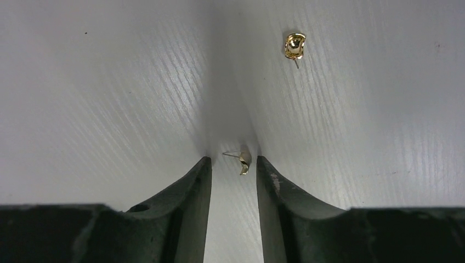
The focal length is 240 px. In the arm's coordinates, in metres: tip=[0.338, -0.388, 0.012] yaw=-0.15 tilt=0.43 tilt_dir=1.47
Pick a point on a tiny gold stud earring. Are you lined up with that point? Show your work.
Tiny gold stud earring: at (294, 43)
Going straight down, the gripper lands at: (233, 161)
Offset right in the image ≈ 0.031 m
Offset up in the image ≈ 0.070 m
Image right, in the arm's axes = (cos(yaw), sin(yaw)) = (cos(-0.15), sin(-0.15)) = (0.989, -0.149)
Image up, in the arm's axes = (-sin(yaw), cos(yaw)) = (0.149, 0.989)
Move = offset right × image right + offset up × image up = 0.031 × (0.989, -0.149) + 0.070 × (0.149, 0.989) = (0.041, 0.065) m
Goal = tip + move = (0.338, -0.388) + (0.041, 0.065) = (0.379, -0.323) m
Distance to move = √(0.041² + 0.065²) = 0.077 m
Lined up (within 0.02 m)? 0.077 ≥ 0.02, so no
